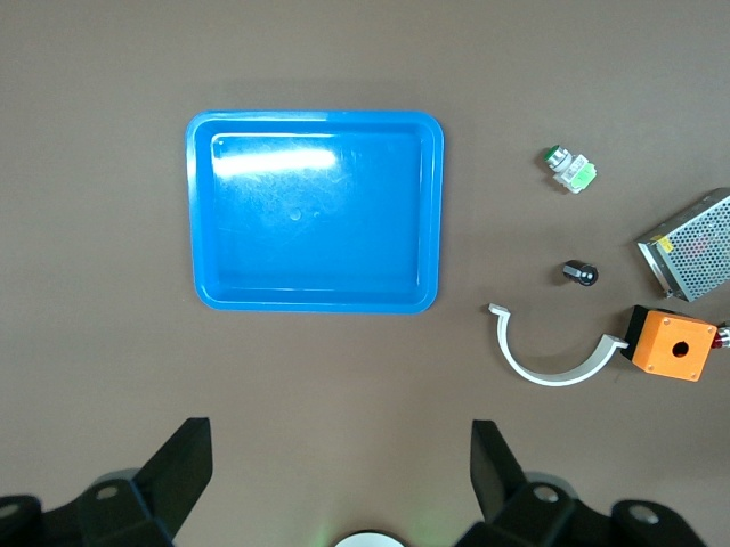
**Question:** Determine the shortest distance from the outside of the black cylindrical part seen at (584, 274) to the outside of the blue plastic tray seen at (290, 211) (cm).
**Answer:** 16.7 centimeters

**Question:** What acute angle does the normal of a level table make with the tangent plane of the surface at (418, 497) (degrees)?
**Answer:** 90 deg

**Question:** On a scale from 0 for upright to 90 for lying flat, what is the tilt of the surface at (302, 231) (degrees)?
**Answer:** 90 deg

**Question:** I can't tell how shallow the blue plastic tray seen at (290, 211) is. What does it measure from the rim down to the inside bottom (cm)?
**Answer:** 2.9 centimeters

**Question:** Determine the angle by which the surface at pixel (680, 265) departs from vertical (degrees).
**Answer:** 83 deg

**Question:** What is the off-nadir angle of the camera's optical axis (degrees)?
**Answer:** 11 deg

